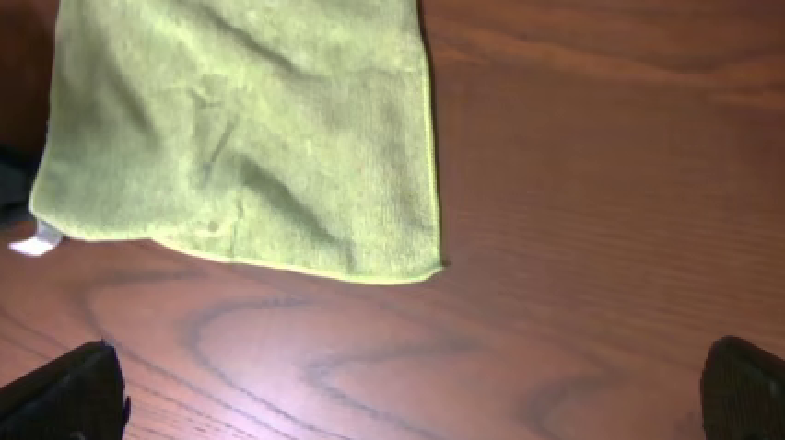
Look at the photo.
Aligning the TCP with the cloth at (238, 150) requires a shift to the left.
